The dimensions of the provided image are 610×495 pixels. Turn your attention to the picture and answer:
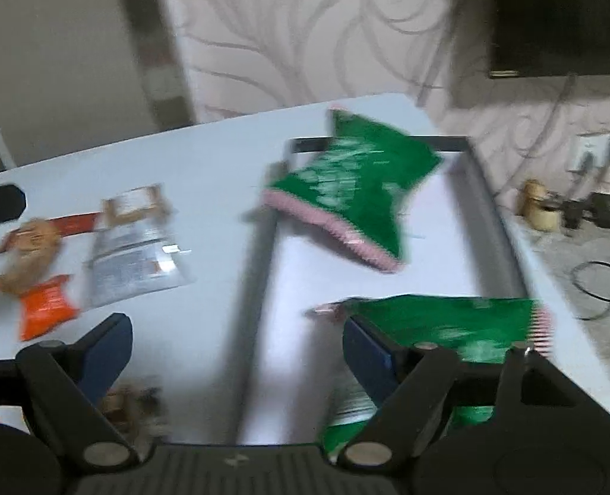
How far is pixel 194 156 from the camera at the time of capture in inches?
18.96

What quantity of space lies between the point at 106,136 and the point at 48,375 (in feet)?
2.008

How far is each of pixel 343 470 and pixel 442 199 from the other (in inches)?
13.95

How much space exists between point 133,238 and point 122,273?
2.9cm

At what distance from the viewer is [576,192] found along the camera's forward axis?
0.865 meters

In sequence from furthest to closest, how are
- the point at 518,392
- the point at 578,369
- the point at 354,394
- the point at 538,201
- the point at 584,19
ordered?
the point at 538,201 → the point at 584,19 → the point at 578,369 → the point at 354,394 → the point at 518,392

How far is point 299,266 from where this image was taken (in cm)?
33.9

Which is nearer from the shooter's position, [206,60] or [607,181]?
[206,60]

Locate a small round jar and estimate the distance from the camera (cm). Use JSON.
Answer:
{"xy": [540, 208], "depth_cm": 81.5}

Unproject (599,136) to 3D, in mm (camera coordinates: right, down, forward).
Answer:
(633, -216, 767)

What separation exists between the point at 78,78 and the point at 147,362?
1.482 ft

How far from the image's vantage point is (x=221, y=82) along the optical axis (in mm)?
626

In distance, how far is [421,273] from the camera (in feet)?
1.059

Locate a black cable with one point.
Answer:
(602, 285)

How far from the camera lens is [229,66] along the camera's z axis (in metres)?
0.610

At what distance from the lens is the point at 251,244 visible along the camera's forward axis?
36.6 centimetres

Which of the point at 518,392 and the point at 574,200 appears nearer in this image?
the point at 518,392

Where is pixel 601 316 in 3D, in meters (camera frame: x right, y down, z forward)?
(0.548, 0.131, 0.675)

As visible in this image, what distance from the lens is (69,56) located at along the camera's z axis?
1.663 feet
